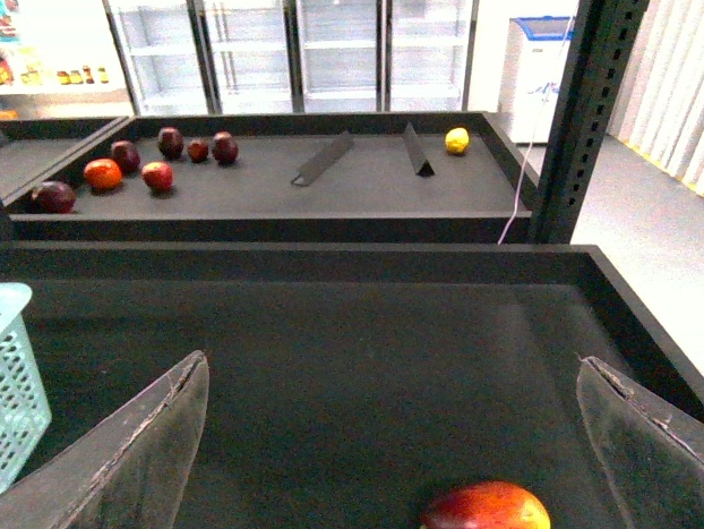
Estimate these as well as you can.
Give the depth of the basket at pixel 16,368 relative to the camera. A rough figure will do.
448 millimeters
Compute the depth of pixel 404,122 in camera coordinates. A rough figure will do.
1389 millimeters
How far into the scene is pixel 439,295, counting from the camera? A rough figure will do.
744 millimeters
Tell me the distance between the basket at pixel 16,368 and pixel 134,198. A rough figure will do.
687 millimeters
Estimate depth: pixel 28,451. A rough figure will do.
492 millimeters
